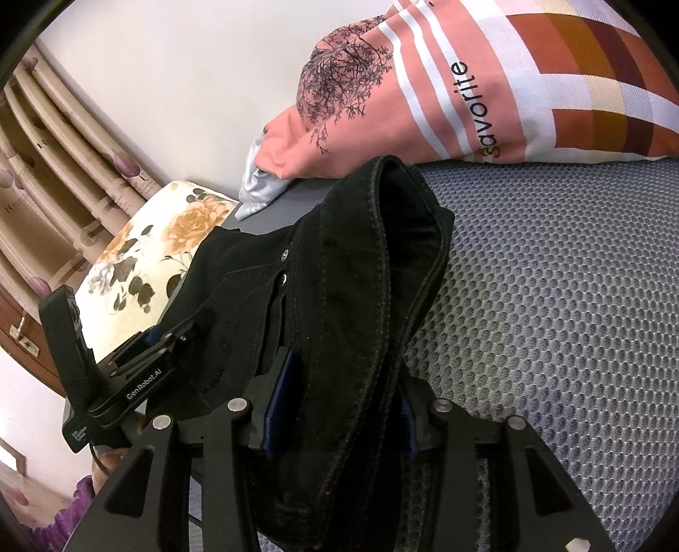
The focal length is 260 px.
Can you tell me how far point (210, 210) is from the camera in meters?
0.558

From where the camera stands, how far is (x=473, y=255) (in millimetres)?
125

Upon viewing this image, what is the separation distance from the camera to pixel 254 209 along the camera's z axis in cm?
38.6

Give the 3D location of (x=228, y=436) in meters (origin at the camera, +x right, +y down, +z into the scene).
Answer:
(-0.031, 0.041, 0.060)

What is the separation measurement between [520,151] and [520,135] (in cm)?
1.5

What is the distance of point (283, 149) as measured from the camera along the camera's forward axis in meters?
0.285

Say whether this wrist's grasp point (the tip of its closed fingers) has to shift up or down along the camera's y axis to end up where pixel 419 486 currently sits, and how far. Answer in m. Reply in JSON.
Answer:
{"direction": "down", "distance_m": 0.041}

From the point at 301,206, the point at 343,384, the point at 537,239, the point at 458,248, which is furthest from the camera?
the point at 301,206

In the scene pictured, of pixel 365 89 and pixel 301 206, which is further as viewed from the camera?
pixel 301 206

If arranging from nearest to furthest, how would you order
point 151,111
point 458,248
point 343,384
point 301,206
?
point 343,384
point 458,248
point 301,206
point 151,111

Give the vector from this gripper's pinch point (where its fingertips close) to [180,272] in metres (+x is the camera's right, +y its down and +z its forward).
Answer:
(-0.341, -0.073, 0.350)

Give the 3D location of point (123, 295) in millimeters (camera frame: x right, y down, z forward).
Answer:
(-486, 13, 435)

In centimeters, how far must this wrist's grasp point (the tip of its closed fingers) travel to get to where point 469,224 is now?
10.5

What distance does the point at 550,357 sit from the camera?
0.251 feet

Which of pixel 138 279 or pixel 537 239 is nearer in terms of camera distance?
pixel 537 239

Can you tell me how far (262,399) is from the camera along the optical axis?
0.256 ft

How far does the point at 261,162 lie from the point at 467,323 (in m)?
0.311

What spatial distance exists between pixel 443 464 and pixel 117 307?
0.641 metres

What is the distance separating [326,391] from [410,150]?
0.166 metres

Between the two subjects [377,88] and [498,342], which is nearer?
[498,342]

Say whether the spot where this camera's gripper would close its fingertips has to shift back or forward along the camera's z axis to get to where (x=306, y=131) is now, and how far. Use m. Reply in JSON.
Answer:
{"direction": "forward", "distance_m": 0.132}

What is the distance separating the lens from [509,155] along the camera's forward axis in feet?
0.417

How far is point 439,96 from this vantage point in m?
0.117

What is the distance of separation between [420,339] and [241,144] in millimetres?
546

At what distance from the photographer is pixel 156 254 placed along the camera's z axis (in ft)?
1.599

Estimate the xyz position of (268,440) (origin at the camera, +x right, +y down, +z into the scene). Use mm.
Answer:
(-20, 43, 63)

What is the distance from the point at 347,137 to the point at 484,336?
0.168 meters
